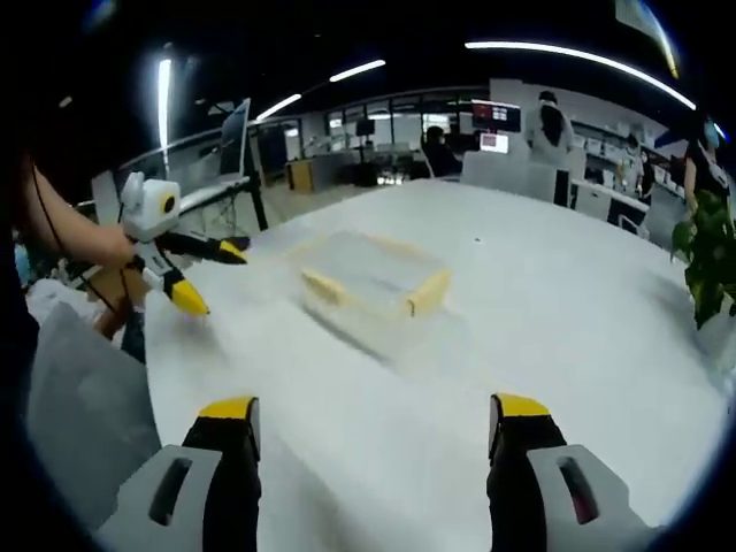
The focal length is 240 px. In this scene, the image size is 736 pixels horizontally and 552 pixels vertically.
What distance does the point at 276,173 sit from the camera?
4752 mm

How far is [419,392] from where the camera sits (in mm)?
200

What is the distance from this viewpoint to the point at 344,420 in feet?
0.598

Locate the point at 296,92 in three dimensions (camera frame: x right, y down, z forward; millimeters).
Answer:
(-1671, -4219, 3964)

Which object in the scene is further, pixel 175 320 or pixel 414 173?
pixel 414 173

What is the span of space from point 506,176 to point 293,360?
1.056 metres

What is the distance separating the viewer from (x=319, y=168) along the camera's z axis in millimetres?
4399

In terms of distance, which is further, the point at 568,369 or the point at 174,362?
the point at 174,362

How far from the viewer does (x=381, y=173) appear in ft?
15.345

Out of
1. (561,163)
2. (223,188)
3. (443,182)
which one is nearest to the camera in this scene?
(223,188)

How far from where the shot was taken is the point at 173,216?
0.747 feet

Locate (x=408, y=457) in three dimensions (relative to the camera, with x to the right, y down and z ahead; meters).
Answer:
(0.028, 0.133, 0.150)

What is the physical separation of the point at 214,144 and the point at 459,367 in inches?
231.60

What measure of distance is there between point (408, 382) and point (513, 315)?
16.3cm

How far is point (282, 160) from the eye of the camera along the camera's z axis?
4.705m

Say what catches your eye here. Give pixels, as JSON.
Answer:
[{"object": "container", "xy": [370, 274]}]

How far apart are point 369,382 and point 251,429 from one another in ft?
0.497

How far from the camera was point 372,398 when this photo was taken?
0.199 metres
